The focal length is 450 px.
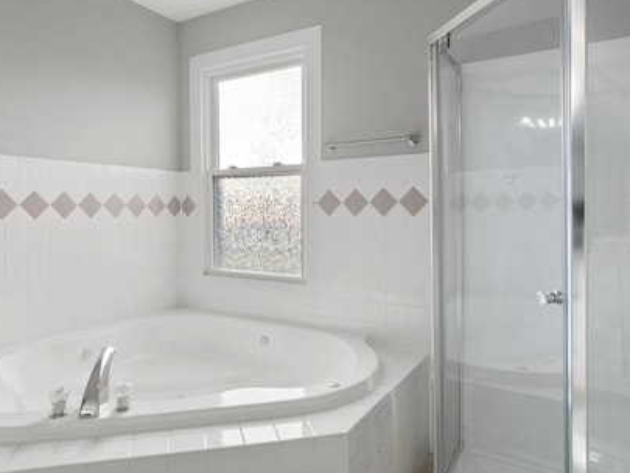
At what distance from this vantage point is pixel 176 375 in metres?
2.62

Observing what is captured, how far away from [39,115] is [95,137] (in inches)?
13.0

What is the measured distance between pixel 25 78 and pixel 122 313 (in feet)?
4.61

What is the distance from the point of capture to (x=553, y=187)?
4.60 ft

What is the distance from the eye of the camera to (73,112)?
2.35m

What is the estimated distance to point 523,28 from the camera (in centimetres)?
146

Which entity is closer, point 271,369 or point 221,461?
point 221,461

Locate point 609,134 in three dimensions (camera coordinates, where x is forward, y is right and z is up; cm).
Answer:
(136, 86, 30)

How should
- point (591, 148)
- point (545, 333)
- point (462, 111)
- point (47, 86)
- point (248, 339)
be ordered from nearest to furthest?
point (591, 148), point (545, 333), point (462, 111), point (47, 86), point (248, 339)

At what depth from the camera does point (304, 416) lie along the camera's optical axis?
5.26 feet

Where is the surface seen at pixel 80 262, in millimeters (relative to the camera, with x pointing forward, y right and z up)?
(2422, -1297, -136)

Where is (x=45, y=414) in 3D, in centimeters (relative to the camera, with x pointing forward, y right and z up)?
(144, -86, -56)

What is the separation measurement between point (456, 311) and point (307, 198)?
108 cm

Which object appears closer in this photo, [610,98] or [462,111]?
[610,98]

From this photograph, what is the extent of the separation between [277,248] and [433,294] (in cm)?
113

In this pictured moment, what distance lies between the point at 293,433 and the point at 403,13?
2.02m

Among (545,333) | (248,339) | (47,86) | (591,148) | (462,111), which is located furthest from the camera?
(248,339)

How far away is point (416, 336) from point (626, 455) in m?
0.94

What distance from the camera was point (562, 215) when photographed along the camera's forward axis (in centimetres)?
132

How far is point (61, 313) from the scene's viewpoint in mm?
2354

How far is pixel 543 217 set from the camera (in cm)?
148

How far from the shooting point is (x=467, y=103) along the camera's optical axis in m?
1.80

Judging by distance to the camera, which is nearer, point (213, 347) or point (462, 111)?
point (462, 111)
